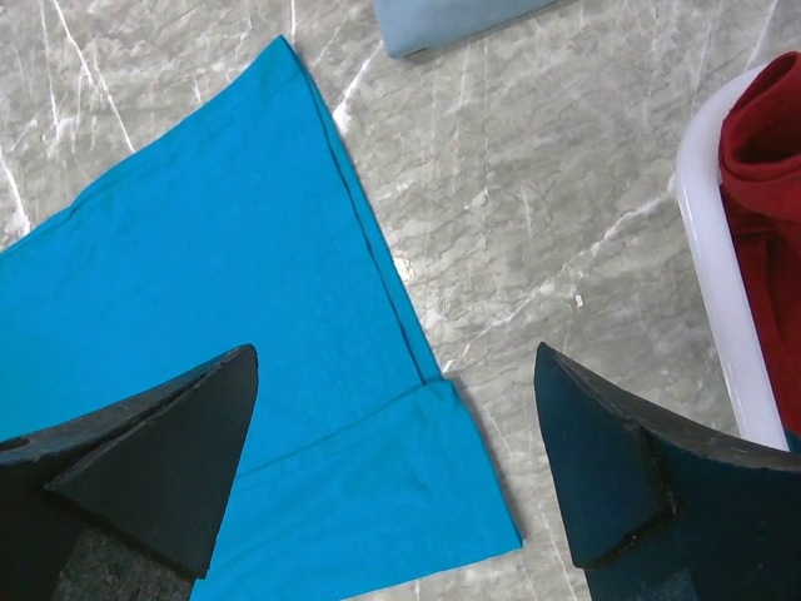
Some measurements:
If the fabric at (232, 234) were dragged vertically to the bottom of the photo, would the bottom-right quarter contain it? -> No
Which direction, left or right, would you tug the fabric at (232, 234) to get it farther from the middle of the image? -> Left
